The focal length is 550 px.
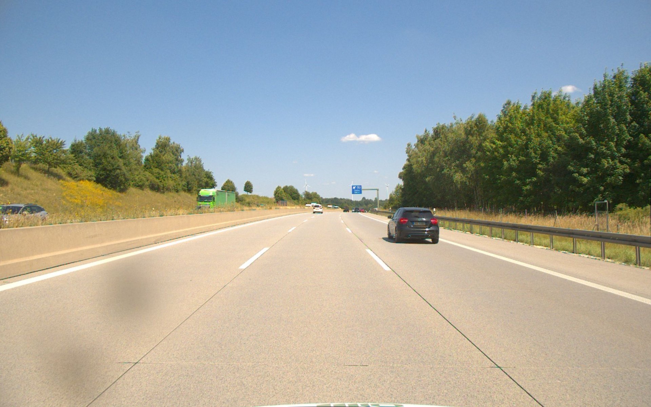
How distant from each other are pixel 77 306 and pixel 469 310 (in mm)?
5743

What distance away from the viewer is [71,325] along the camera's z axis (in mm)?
6731

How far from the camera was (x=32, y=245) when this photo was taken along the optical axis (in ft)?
38.4

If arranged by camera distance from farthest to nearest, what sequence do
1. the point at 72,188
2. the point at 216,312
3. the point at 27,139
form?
1. the point at 72,188
2. the point at 27,139
3. the point at 216,312

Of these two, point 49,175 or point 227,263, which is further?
point 49,175

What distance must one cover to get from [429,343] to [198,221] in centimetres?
2249

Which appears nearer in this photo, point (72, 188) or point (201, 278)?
point (201, 278)

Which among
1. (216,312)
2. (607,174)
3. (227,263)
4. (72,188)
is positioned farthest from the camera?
(72,188)

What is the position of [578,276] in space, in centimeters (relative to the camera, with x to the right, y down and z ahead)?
(553, 162, 1221)

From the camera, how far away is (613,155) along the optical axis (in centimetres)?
3988

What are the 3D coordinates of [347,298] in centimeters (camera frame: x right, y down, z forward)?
(27, 154, 900)

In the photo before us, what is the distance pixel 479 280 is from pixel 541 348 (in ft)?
18.0

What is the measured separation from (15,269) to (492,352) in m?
9.53

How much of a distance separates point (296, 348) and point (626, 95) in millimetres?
42397

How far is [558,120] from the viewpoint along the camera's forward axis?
48.8m

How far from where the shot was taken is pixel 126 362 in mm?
5221

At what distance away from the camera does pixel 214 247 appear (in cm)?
1857

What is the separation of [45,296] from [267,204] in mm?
53909

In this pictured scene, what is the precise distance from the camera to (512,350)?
585 centimetres

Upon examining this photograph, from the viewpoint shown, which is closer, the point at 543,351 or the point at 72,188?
the point at 543,351

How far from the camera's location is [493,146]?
188 feet

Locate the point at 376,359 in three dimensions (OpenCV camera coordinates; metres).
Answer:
(0.46, 1.51, 5.46)

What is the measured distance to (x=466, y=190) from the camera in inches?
3029
